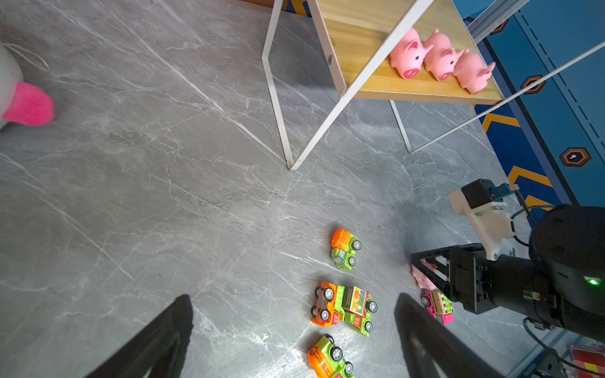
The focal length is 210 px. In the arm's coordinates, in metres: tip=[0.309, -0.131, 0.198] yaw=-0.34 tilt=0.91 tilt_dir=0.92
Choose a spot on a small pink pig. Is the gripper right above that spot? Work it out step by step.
Small pink pig: at (408, 53)
Going straight down, the gripper lands at: (238, 287)
Offset right in the picture ~ 0.117 m
Offset up in the picture ~ 0.202 m
Picture right, in the arm's axes = (cos(yaw), sin(yaw)) = (cos(-0.34), sin(-0.34)) = (0.943, -0.333)
Picture up, in the arm's axes = (-sin(yaw), cos(yaw)) = (0.333, 0.943)
Move = offset right * picture right + offset up * picture up = 0.117 * (0.943, -0.333) + 0.202 * (0.333, 0.943) = (0.178, 0.152) m
Goal = tip + move = (0.309, -0.131) + (0.178, 0.152) = (0.487, 0.021) m
Distance to move = sqrt(0.178**2 + 0.152**2) = 0.234 m
Lined up (within 0.02 m)? 0.234 >= 0.02, so no
